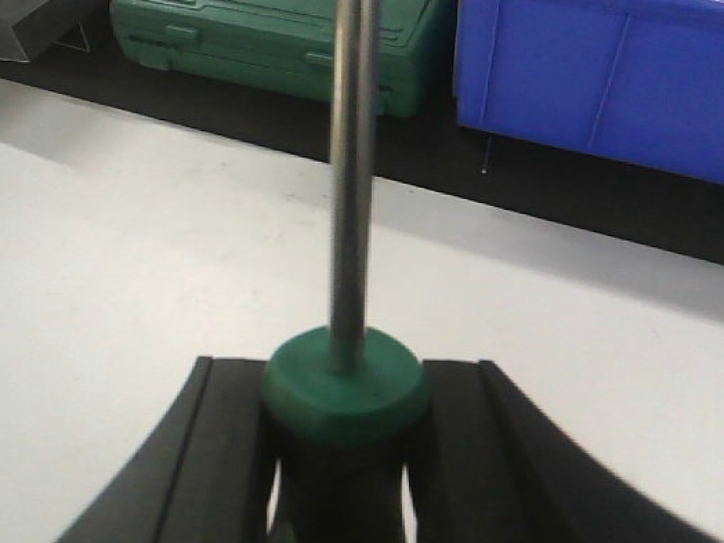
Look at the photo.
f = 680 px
### Pick the farther one: the spot at pixel (130, 306) or the spot at pixel (112, 109).
the spot at pixel (112, 109)

### Pick the farther one: the spot at pixel (72, 395) or the spot at pixel (254, 248).
the spot at pixel (254, 248)

### Please report the distance between the lens and the spot at pixel (506, 170). A rough figure will do.
65 cm

### Does the spot at pixel (236, 50) fall at a range of less than 200 cm from the camera?
yes

### For the log: distance between the spot at pixel (506, 170) and the spot at pixel (397, 205)? A rough figure will do.
11 cm

